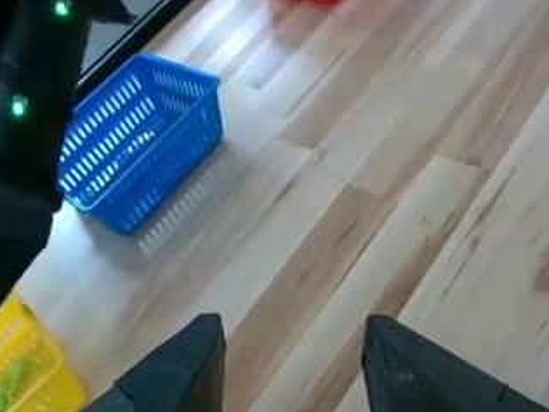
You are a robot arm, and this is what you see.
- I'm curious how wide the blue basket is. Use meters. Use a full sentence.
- The span of the blue basket from edge to edge is 0.164 m.
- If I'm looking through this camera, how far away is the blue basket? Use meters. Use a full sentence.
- In this image, the depth of the blue basket is roughly 0.524 m.
